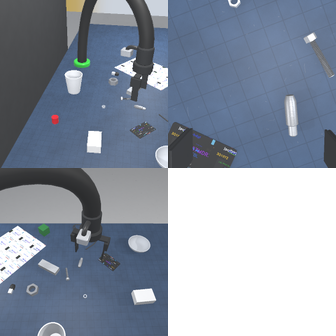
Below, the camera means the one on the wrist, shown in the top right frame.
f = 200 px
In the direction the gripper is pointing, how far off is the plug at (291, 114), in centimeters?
8.0 centimeters

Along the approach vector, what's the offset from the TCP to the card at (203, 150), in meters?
0.095 meters

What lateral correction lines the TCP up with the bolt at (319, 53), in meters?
right: 0.069 meters

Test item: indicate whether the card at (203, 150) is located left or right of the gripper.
left

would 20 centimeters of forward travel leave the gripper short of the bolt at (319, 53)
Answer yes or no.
no

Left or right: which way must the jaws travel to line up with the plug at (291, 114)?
right

